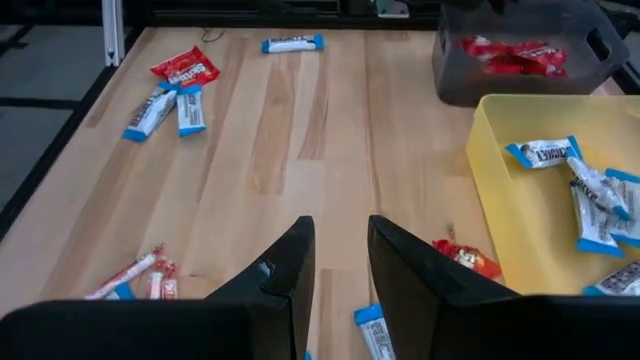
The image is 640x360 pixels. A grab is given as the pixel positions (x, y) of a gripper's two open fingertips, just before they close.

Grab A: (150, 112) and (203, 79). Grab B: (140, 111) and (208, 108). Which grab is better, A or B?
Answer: B

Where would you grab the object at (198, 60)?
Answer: [[146, 97], [210, 92]]

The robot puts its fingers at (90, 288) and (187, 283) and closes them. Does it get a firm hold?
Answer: Yes

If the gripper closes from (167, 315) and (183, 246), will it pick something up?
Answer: No

